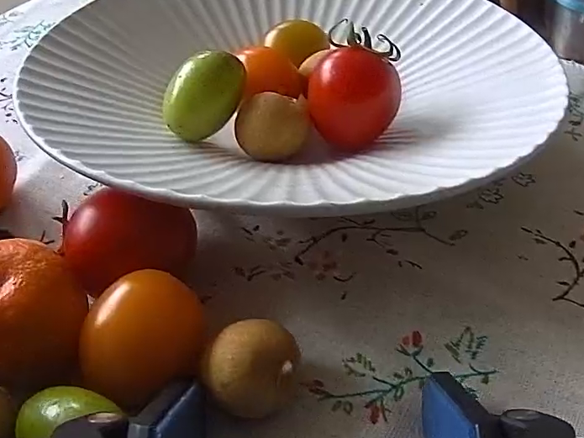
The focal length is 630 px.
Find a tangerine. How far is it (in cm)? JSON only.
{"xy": [16, 309], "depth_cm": 14.2}
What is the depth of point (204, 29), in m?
0.274
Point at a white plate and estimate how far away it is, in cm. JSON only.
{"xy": [483, 85], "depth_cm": 23.3}
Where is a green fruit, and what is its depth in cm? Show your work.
Location: (202, 92)
Opposite edges: (174, 133), (233, 54)
Apparent size = √((233 - 174)² + (133 - 54)²) = 99 px
True size ≈ 3.4 cm
Distance = focal length × true size / apparent size = 630 × 3.4 / 99 = 21.6 cm
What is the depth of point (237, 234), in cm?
20.4
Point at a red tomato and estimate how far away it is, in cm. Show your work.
Location: (352, 85)
Opposite edges: (329, 143), (374, 53)
Apparent size = √((374 - 329)² + (143 - 53)²) = 101 px
True size ≈ 3.6 cm
Distance = focal length × true size / apparent size = 630 × 3.6 / 101 = 22.5 cm
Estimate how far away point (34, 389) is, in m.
0.150
